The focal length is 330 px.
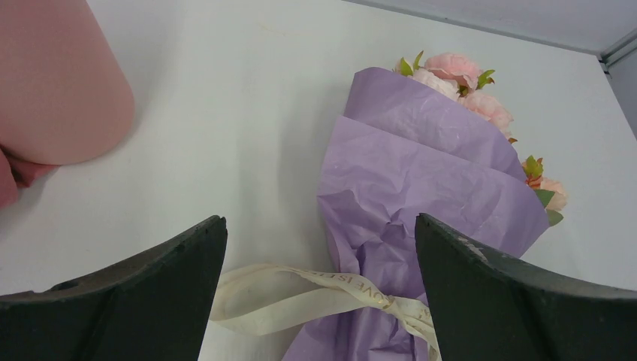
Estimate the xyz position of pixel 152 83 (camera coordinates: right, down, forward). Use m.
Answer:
(-0.195, -0.111, 0.366)

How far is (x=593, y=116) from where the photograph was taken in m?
0.565

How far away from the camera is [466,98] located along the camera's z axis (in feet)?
1.141

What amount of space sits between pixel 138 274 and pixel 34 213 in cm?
29.3

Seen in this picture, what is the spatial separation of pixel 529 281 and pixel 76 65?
29.8 centimetres

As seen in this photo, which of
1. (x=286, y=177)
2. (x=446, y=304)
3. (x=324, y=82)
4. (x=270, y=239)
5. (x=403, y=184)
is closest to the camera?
(x=446, y=304)

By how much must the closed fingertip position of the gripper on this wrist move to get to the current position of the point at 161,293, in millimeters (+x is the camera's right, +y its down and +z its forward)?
(-43, 12, -60)

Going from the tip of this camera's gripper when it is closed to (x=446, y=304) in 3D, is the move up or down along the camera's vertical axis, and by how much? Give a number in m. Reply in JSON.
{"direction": "down", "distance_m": 0.023}

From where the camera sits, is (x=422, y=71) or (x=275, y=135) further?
(x=275, y=135)

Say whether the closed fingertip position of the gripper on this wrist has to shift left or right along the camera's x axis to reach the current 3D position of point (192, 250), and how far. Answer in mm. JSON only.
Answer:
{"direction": "left", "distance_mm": 43}

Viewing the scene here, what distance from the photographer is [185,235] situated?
115 millimetres

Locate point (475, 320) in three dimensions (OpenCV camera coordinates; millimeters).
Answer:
(42, 38, 90)

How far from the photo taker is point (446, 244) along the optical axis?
0.110 meters

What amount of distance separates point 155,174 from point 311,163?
165 millimetres

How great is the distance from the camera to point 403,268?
12.18 inches

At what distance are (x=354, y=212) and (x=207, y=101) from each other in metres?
0.219

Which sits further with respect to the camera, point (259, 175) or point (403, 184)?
point (259, 175)

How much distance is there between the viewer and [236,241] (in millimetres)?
323

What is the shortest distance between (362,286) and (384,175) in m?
0.100

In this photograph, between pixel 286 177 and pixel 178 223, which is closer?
pixel 178 223

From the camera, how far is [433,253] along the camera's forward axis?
0.123 m

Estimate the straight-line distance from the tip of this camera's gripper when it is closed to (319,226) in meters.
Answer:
0.205

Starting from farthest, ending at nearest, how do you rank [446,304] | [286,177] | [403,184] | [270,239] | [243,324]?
[286,177] > [270,239] > [403,184] > [243,324] > [446,304]

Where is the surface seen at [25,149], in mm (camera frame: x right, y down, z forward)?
(-249, -27, 268)

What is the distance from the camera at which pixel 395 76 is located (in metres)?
0.316

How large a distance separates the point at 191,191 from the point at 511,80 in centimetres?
53.0

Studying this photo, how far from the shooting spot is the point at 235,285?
1.003ft
